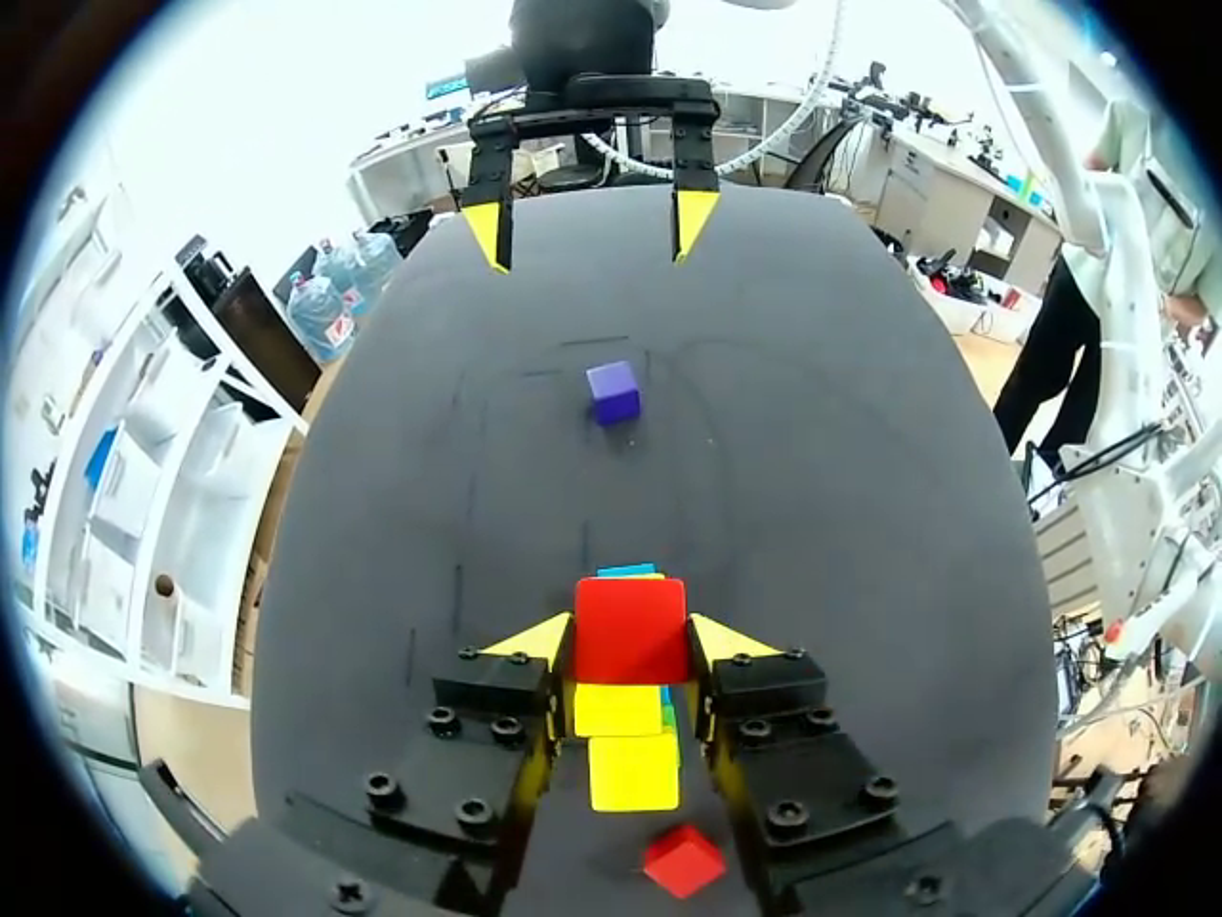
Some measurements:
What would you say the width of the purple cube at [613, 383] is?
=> roughly 3.1 centimetres
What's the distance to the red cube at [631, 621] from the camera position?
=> roughly 10.5 centimetres
